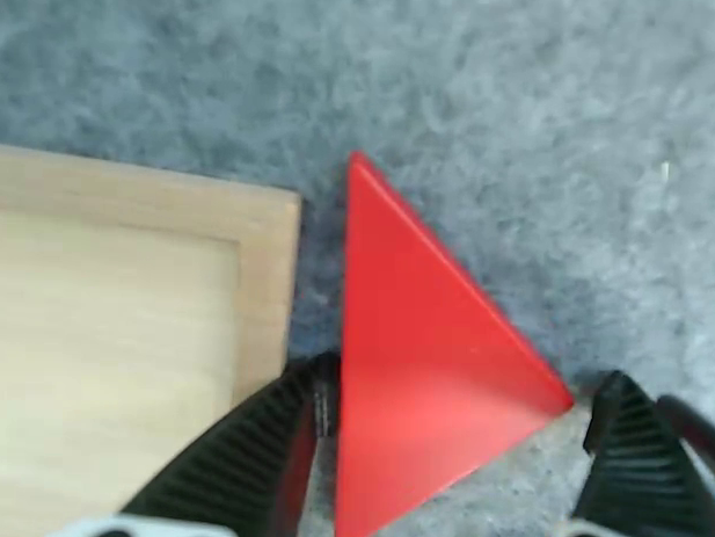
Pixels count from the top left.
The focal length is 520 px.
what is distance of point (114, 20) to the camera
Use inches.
3.7 in
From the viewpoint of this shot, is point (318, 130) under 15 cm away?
Yes
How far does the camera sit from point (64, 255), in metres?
0.109 m
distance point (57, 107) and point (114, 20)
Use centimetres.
2.0 cm
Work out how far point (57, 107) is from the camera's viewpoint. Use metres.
0.100 m
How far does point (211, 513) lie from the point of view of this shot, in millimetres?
78 mm
